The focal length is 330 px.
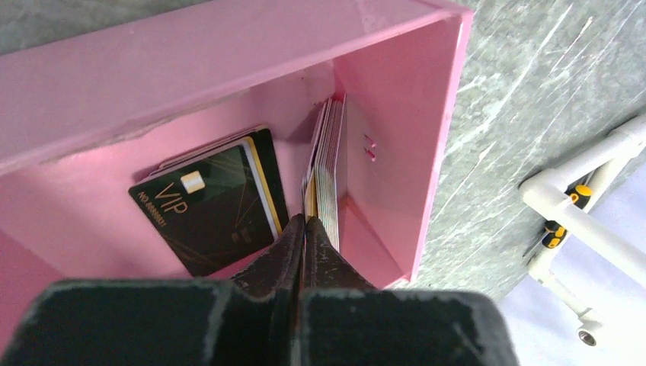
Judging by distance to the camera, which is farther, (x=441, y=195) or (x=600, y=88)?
(x=600, y=88)

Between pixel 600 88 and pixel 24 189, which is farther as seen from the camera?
pixel 600 88

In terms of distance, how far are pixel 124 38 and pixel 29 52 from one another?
31 mm

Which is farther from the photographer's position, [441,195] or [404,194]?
[441,195]

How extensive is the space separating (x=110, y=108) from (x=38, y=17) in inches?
2.43

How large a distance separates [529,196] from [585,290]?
0.561m

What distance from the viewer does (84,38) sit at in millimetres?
108

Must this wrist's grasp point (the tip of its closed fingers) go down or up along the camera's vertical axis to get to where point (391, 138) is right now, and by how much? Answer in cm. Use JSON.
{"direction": "up", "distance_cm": 3.8}

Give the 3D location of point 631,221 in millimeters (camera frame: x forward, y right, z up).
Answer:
(702, 667, -79)

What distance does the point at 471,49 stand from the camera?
20.7cm

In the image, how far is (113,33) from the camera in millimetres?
109

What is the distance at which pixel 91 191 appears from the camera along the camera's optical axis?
14.1cm

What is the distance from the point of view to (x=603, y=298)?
0.720 m

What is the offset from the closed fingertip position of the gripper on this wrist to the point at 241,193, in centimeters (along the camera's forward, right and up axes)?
(2.3, -3.6, 1.3)

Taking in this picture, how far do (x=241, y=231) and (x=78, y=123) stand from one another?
123 millimetres

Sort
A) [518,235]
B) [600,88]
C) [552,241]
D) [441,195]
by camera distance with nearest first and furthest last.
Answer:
[441,195]
[600,88]
[518,235]
[552,241]

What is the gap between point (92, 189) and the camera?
14.0cm

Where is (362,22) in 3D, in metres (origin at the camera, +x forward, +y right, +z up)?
(0.093, 0.011, 0.046)

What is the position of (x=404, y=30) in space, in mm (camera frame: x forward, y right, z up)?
(90, 23, 43)

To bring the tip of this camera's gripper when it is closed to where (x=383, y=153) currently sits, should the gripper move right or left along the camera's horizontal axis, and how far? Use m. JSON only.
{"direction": "right", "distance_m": 0.035}

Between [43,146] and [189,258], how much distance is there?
0.130 meters

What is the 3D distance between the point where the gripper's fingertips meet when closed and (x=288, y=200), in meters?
0.054

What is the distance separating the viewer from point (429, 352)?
0.030m

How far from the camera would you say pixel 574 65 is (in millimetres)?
283

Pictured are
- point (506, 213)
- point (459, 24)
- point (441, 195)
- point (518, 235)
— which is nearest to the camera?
point (459, 24)

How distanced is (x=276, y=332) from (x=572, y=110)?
0.403 meters

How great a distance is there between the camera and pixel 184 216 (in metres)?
0.166
